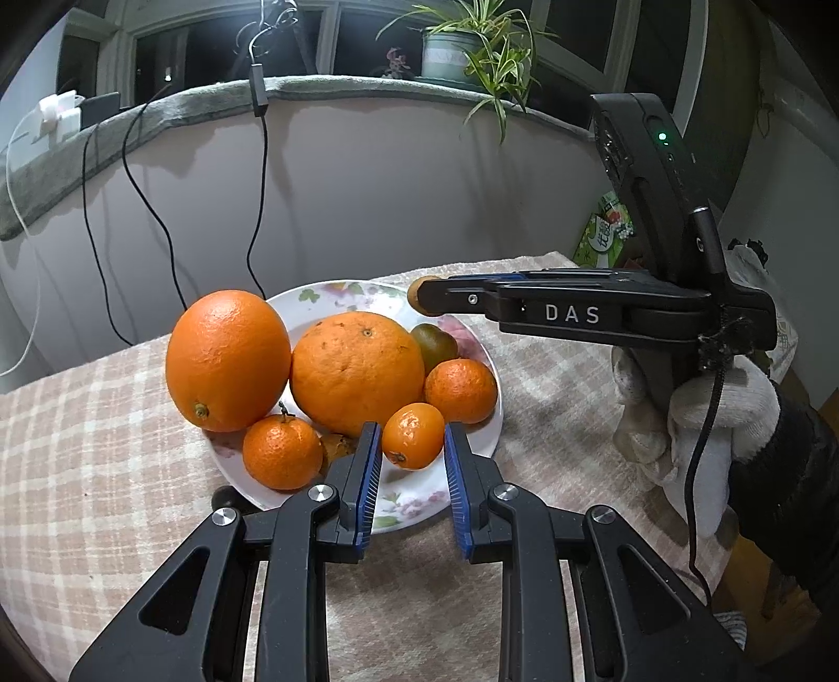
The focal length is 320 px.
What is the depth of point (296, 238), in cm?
41.3
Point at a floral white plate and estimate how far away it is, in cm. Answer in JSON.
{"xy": [418, 491], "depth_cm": 14.6}
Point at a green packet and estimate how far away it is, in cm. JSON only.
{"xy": [602, 231], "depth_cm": 66.1}
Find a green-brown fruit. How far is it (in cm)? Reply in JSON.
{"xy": [434, 345], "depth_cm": 19.3}
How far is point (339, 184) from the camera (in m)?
0.386
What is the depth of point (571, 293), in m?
0.098
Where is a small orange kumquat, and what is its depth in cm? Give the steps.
Position in the image: (413, 436)
Edge pixels: (409, 470), (416, 402)
Apparent span = √((416 - 409)² + (470 - 402)²) = 68 px
Actual span ≈ 2.6 cm
Depth = focal length · actual span / apparent span = 320 · 2.6 / 68 = 12.2 cm
